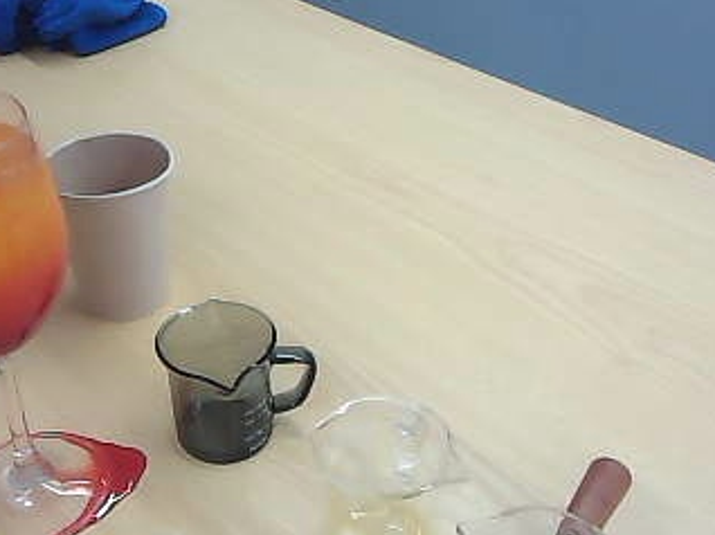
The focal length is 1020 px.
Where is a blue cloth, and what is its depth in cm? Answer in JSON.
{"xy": [57, 3], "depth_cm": 90.0}
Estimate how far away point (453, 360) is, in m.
0.572
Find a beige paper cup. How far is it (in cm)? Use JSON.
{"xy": [111, 176], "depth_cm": 61.0}
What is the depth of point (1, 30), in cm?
91.3
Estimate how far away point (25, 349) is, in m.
0.591
